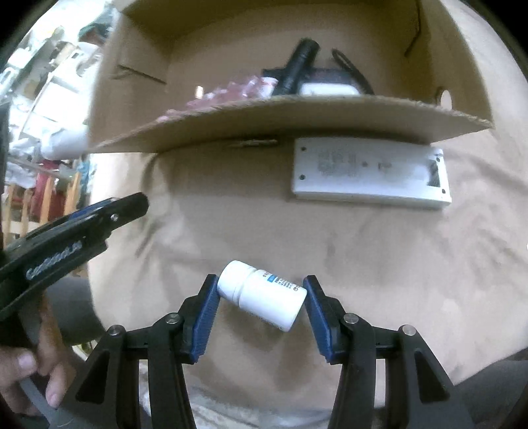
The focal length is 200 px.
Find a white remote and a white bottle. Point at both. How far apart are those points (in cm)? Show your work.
White remote: pixel (370, 173), depth: about 12.5 cm
White bottle: pixel (264, 294), depth: about 9.8 cm
Difference in the image plane: about 10.4 cm
Depth difference = 12.5 - 9.8 = 2.7 cm
Total distance = sqrt(difference in the image plane^2 + depth difference^2) = sqrt(10.4^2 + 2.7^2) = 10.7 cm
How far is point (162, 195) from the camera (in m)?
0.199
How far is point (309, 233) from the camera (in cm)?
15.1
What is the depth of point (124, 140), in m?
0.125
